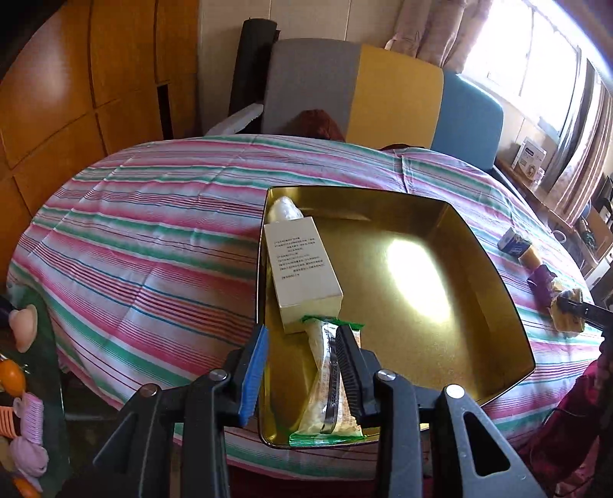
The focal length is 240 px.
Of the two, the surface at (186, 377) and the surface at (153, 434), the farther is the surface at (186, 377).
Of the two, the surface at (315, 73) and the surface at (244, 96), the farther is the surface at (244, 96).
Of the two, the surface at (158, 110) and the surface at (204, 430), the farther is the surface at (158, 110).
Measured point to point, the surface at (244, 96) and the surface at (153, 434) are 1213mm apart.
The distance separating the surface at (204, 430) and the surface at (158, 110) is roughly 1250mm.
